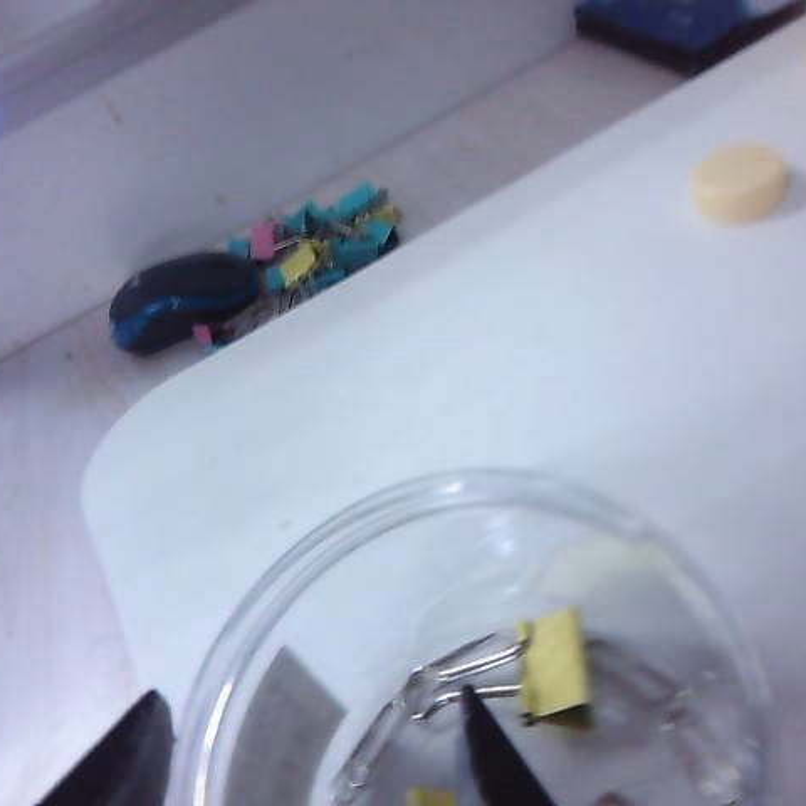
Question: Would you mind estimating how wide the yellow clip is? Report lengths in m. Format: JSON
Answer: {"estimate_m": 0.016}

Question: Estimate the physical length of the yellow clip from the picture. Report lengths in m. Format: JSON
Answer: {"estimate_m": 0.025}

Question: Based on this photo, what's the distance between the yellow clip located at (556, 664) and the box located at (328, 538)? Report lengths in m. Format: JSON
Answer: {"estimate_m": 0.064}

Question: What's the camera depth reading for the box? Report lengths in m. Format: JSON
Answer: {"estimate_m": 0.164}

